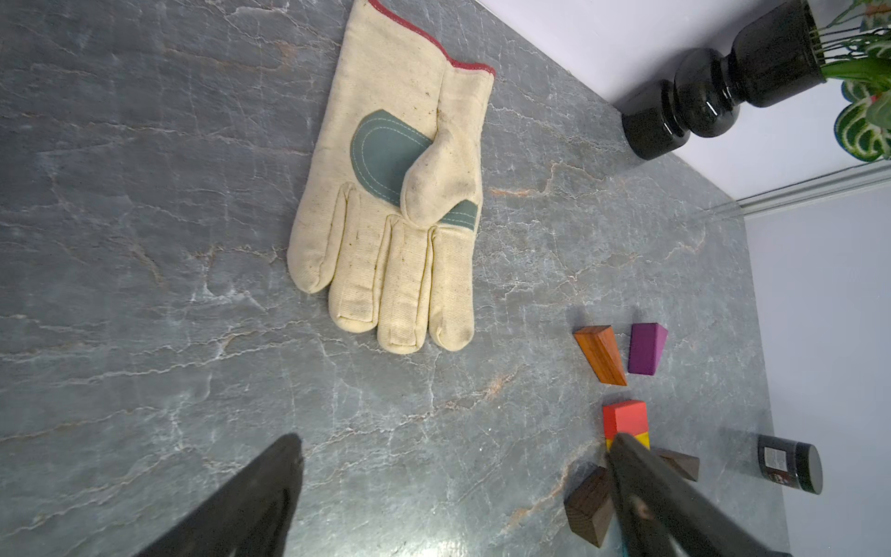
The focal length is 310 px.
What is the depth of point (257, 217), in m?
0.19
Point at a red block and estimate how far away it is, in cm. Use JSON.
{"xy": [626, 414], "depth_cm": 33.2}
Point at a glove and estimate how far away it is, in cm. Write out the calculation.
Pixel: (388, 211)
Endpoints: (310, 170), (481, 184)
Apparent span = sqrt((481 - 310)^2 + (184 - 170)^2) = 172 px
True span: about 13.1 cm
Distance = focal length * true span / apparent span = 310 * 13.1 / 172 = 23.6 cm
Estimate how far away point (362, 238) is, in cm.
21.4
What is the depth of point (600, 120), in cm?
42.3
